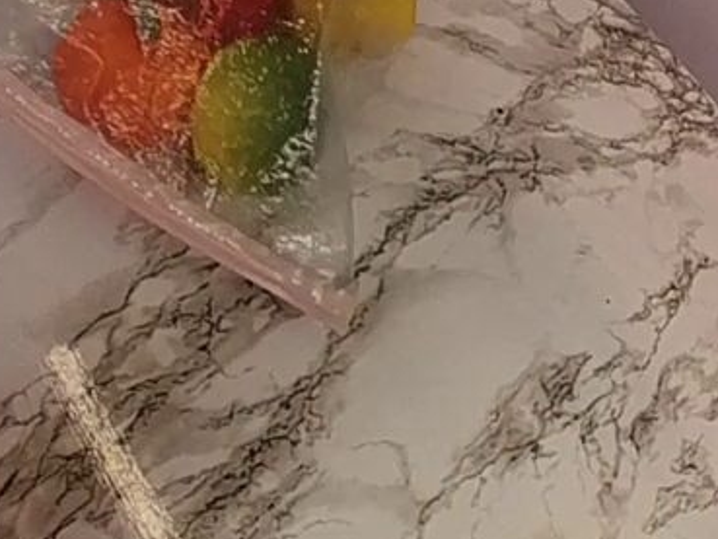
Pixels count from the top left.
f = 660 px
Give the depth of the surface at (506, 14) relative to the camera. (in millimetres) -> In this image, the depth of the surface at (506, 14) is roughly 463 mm.
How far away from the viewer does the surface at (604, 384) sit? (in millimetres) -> The surface at (604, 384) appears at a camera distance of 333 mm.
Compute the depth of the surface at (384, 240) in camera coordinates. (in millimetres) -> The estimated depth of the surface at (384, 240) from the camera is 336 mm.
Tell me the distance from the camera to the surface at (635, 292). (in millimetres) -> The depth of the surface at (635, 292) is 369 mm.
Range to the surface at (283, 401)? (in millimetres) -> Along the camera's viewing axis, the surface at (283, 401) is 283 mm out.
